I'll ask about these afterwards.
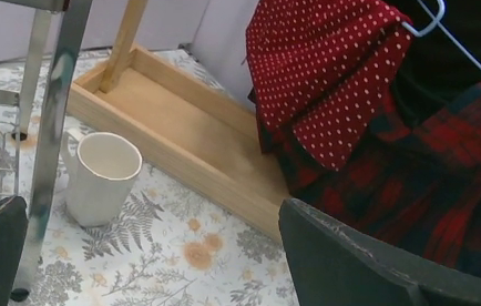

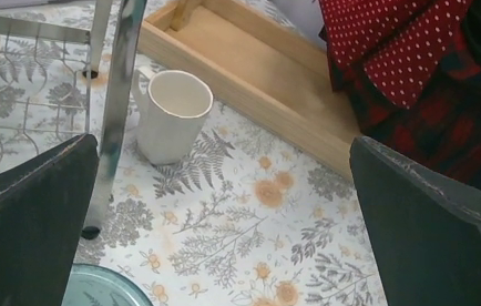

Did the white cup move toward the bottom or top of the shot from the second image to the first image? Bottom
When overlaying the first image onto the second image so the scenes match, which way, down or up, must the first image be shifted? Up
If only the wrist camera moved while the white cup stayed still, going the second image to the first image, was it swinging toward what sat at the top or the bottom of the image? The top
